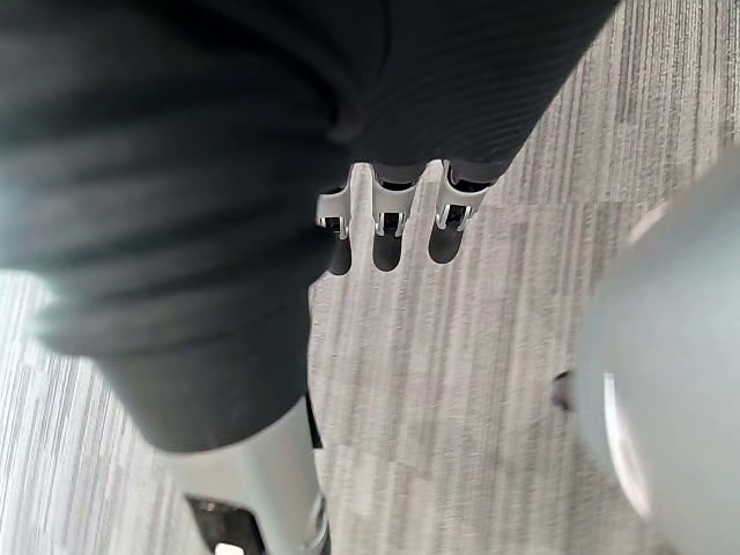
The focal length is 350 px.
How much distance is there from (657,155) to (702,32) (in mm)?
179

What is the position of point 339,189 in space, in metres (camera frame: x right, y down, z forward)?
(-0.009, -0.041, 0.138)

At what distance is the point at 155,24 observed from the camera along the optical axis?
1.35 inches

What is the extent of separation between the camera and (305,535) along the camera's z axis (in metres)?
0.075

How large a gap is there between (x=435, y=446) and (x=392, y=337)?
186mm

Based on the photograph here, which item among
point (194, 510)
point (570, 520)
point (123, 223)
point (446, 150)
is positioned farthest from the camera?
point (570, 520)

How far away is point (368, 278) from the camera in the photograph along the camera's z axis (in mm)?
642

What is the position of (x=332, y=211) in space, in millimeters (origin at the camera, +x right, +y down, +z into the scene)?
(-12, -35, 150)

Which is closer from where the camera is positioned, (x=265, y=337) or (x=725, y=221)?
(x=265, y=337)

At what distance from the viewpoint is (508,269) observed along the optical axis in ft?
1.729

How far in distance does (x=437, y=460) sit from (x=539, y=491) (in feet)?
0.469

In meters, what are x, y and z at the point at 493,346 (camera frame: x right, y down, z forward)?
(0.199, 0.080, 0.526)

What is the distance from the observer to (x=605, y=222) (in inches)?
18.73

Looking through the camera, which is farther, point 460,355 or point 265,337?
point 460,355

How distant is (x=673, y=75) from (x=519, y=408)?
500 mm

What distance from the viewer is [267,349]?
0.062m

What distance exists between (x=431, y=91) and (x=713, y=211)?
166 mm

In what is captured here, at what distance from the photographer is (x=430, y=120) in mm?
75

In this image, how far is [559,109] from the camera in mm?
518

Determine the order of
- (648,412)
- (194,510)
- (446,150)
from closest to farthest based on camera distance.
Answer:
(194,510)
(446,150)
(648,412)

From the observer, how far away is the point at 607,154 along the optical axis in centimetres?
48.4

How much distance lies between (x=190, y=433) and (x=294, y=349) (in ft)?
0.072

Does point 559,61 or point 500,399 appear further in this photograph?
point 500,399
